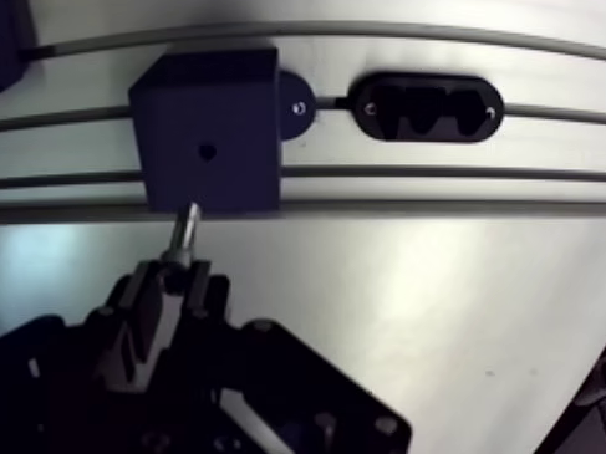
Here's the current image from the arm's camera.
The real-world width of the dark blue block located at (203, 97) is close to 74mm.
The dark blue block located at (203, 97) is at a depth of 229mm.
